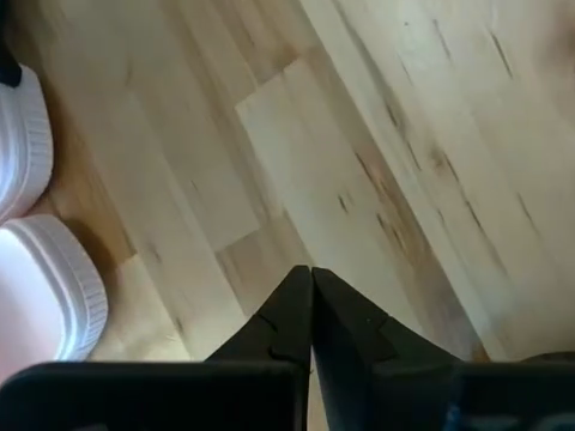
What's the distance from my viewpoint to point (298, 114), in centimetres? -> About 15.1 centimetres.
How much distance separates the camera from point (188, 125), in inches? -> About 6.9 inches.
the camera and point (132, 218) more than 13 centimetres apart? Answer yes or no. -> Yes.
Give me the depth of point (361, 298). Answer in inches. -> About 3.3 inches.
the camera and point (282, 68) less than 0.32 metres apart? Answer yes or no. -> Yes.
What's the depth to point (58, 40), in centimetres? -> About 20.0 centimetres.
